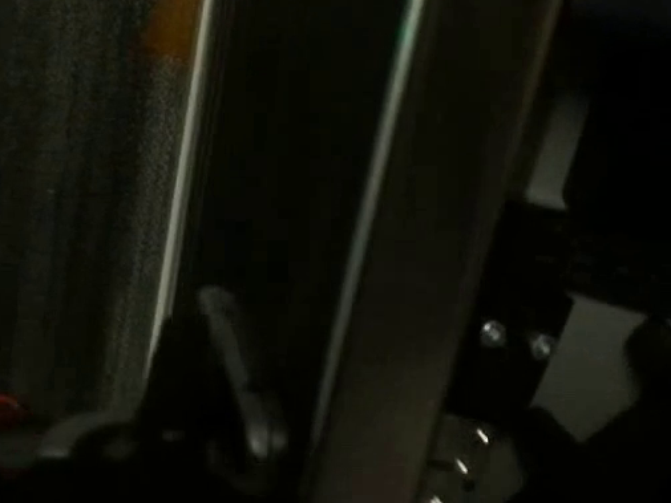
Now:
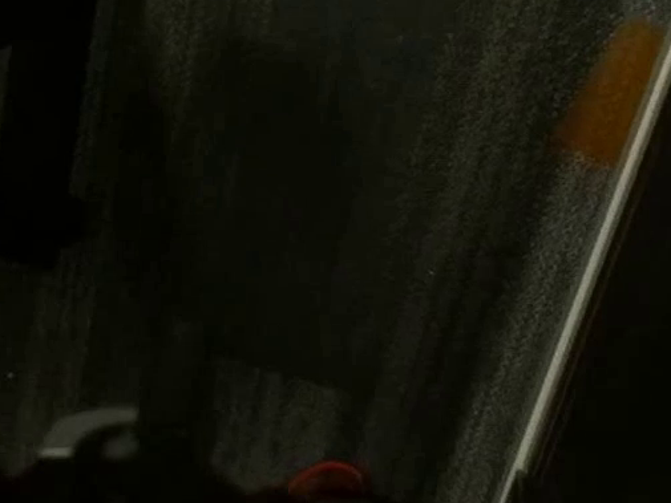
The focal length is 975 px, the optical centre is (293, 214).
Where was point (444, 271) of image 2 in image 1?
[62, 188]
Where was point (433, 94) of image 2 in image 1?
[17, 16]
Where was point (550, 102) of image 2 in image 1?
[131, 11]
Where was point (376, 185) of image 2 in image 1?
out of view
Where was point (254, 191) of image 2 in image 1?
out of view
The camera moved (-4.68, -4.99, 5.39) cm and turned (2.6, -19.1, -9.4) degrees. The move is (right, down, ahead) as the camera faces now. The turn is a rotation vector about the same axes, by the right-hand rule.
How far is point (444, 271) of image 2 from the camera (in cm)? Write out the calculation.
In image 1: (62, 188)
Lens distortion: small
Without the rotation = (62, 188) rotated by (-2.6, 19.1, 9.4) degrees = (394, 222)
Parallax in x = 394 − 444 = -50 px
Pixels from centre = 394 − 293 = 101 px
Depth = (focal length × move right − pixels from centre × move ahead) ÷ parallax = (975 × (-4.68) − 101 × 5.39) ÷ (-50) = (-4563 − 544.39) ÷ (-50) = -5107.39 ÷ (-50) = 102.1 cm
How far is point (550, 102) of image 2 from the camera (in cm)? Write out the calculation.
In image 1: (131, 11)
Lens distortion: small
Without the rotation = (131, 11) rotated by (-2.6, 19.1, 9.4) degrees = (490, 59)
Parallax in x = 490 − 550 = -60 px
Pixels from centre = 490 − 293 = 197 px
Depth = (focal length × move right − pixels from centre × move ahead) ÷ parallax = (975 × (-4.68) − 197 × 5.39) ÷ (-60) = (-4563 − 1061.83) ÷ (-60) = -5624.83 ÷ (-60) = 93.7 cm
